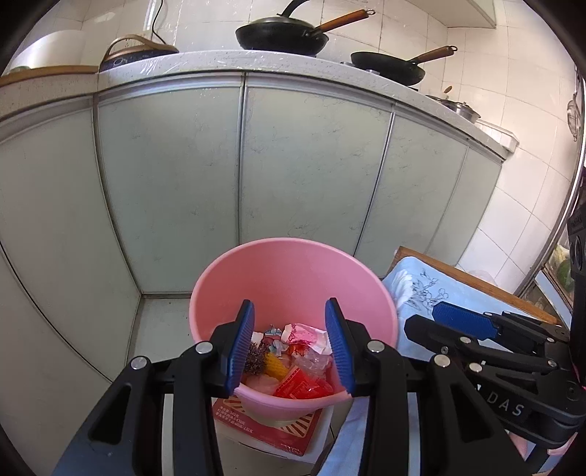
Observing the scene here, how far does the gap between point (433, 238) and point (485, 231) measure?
1.287 ft

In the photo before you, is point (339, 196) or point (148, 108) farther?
point (339, 196)

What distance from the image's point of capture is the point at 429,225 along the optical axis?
0.792 meters

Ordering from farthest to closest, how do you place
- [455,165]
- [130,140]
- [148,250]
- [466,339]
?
1. [455,165]
2. [148,250]
3. [130,140]
4. [466,339]

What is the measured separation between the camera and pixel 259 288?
1.104 ft

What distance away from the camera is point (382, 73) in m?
0.598

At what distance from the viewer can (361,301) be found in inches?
11.20

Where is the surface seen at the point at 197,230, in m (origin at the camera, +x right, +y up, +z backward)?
(-0.260, 0.050, -0.593)

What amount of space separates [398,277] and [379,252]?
547mm

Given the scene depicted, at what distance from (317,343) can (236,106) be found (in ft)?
1.658

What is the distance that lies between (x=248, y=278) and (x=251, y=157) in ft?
1.074

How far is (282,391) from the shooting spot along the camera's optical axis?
279 mm

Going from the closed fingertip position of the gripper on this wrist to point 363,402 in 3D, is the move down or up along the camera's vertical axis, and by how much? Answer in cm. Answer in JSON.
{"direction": "down", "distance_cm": 11.5}

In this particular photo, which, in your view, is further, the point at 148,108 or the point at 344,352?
the point at 148,108

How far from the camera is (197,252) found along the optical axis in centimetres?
63.5

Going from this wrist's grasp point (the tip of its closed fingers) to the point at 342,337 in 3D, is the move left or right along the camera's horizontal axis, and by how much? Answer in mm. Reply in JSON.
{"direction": "right", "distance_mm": 22}

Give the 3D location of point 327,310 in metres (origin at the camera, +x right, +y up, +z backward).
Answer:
(0.020, -0.033, -0.116)

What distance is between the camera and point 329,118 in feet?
1.579

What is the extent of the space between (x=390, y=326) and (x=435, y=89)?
4.864 ft

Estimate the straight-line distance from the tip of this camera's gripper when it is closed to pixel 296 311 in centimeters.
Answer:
25.4

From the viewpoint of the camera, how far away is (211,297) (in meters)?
0.243

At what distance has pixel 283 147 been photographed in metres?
0.509

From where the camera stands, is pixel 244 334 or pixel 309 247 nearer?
pixel 244 334

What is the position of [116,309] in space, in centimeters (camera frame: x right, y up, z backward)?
(-50.6, -17.5, -49.4)

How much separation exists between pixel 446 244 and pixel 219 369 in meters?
1.141

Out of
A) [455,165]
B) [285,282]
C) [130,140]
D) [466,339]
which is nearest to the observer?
[466,339]

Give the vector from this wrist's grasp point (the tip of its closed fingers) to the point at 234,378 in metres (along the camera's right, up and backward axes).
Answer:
(-0.021, -0.014, 0.057)
